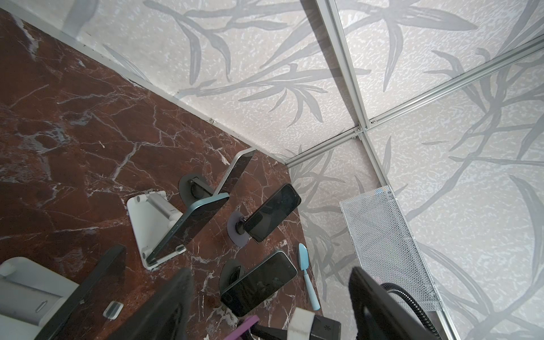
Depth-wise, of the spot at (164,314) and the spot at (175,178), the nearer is the spot at (164,314).
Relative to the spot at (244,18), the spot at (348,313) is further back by 34 centimetres.
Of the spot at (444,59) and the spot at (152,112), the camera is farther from the spot at (444,59).
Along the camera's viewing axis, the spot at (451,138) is 67 centimetres out.
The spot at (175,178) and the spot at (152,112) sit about 14 centimetres from each other.
